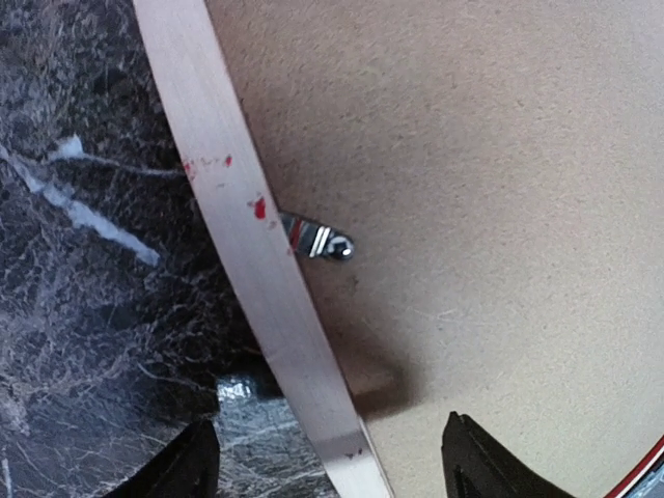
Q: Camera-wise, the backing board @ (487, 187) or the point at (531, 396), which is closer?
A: The backing board @ (487, 187).
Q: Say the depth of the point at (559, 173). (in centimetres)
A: 11.3 centimetres.
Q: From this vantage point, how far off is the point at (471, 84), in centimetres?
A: 10.0 centimetres.
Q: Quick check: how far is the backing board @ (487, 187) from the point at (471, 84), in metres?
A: 0.034 metres.
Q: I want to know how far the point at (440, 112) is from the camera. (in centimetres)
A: 10.0 centimetres.
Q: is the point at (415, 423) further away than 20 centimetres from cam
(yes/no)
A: No.
